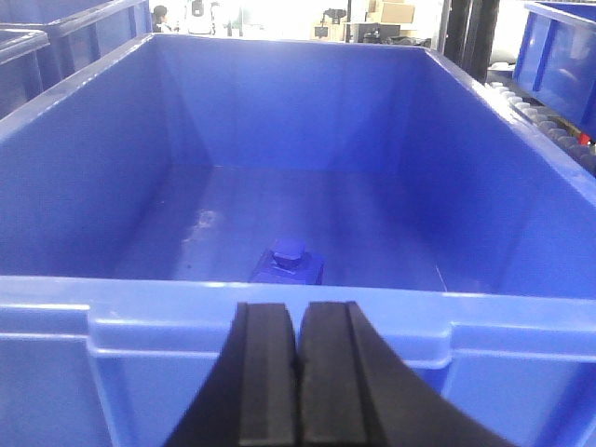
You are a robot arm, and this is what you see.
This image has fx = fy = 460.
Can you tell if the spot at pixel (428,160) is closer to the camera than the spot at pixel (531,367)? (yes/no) No
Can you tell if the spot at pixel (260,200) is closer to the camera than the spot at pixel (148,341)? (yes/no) No
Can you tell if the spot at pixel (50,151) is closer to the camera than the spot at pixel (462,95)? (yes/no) Yes
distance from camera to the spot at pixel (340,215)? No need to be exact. 524 millimetres
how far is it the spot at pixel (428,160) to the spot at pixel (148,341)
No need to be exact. 399 millimetres
